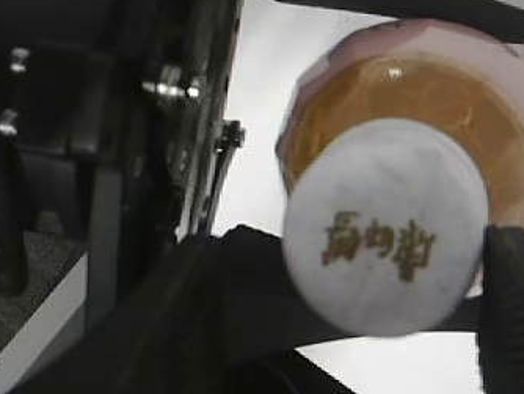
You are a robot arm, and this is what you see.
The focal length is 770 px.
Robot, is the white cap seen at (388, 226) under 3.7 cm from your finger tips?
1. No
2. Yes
2
